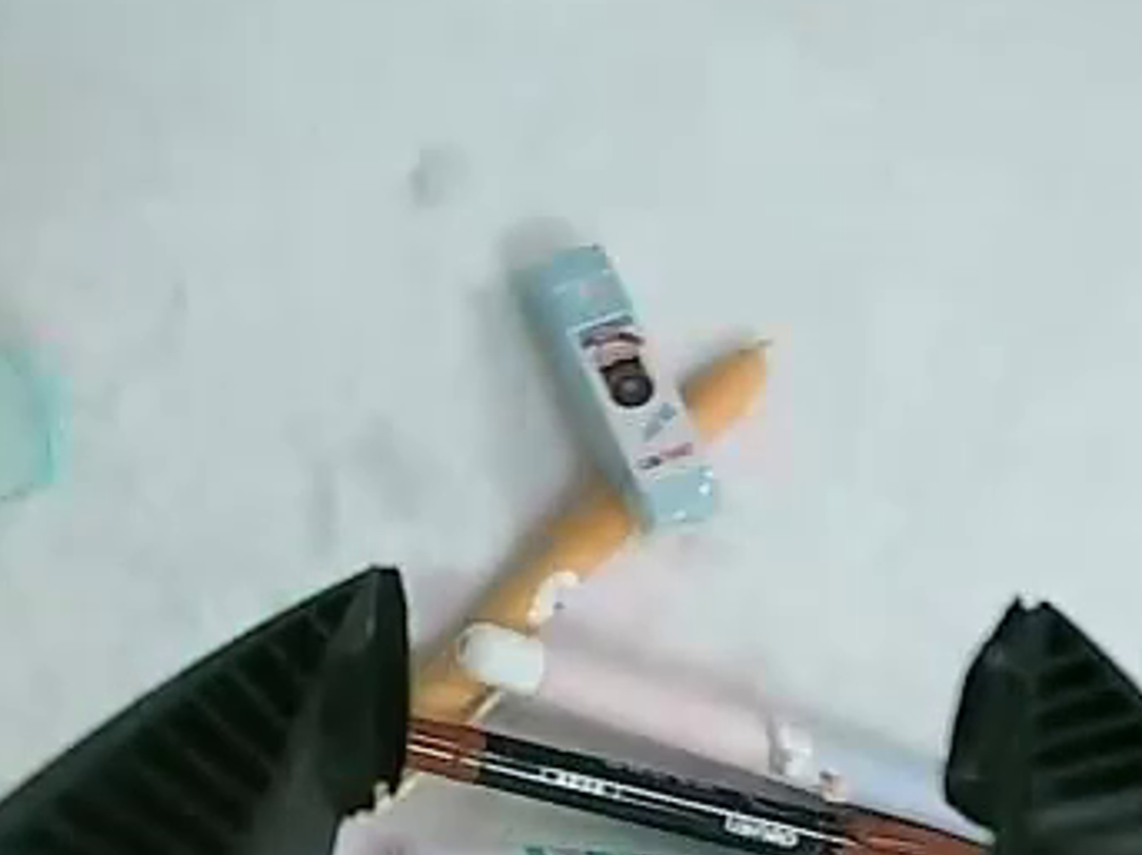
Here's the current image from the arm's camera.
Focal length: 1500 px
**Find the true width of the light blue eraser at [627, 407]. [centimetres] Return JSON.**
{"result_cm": 2.0}

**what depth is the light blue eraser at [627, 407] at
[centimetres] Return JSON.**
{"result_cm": 28.7}

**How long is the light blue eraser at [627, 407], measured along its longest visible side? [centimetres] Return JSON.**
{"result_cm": 5.7}

